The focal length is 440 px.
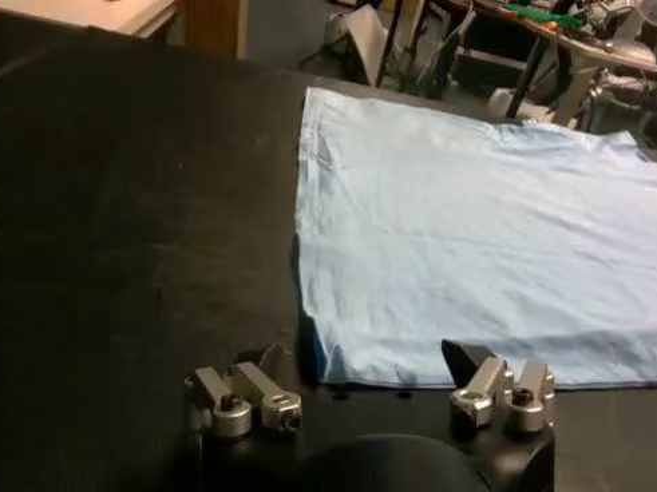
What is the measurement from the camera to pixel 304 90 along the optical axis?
21.26 inches

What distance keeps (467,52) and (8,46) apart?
12.834ft

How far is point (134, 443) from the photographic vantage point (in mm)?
183

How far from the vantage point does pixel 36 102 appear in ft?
1.27

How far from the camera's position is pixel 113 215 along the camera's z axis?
0.29m

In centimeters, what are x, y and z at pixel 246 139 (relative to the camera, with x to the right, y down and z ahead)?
(-7.5, -9.9, 41.2)

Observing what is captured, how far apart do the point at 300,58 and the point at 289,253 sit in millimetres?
3483

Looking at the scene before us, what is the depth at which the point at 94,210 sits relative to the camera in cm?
29.2

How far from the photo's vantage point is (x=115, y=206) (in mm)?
299

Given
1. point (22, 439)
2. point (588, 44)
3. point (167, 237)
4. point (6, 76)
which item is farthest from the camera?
point (588, 44)

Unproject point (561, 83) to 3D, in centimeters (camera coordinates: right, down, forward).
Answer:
(149.8, -104.3, 275.1)

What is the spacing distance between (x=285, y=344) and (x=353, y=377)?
4.5cm

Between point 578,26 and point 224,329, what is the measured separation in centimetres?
204.5

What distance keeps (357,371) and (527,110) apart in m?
2.79

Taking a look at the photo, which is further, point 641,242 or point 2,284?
point 641,242

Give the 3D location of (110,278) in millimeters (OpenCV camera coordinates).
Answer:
(-121, 18, 249)

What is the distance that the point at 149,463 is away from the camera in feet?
0.58

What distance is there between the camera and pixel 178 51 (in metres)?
0.55

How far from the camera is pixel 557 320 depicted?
0.954 ft

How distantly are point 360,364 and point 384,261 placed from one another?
8.3 cm

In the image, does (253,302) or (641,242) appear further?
(641,242)

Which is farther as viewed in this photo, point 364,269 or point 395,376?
point 364,269

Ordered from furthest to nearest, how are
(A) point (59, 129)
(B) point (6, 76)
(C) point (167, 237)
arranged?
(B) point (6, 76) > (A) point (59, 129) > (C) point (167, 237)
